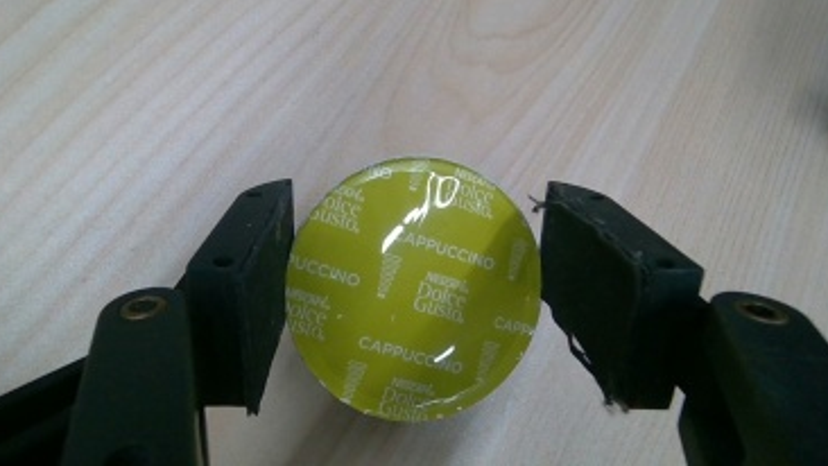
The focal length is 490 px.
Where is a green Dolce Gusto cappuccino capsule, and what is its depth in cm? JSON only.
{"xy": [415, 265], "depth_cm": 8.6}
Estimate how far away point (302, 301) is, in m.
0.085
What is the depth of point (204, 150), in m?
0.140
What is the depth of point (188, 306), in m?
0.069
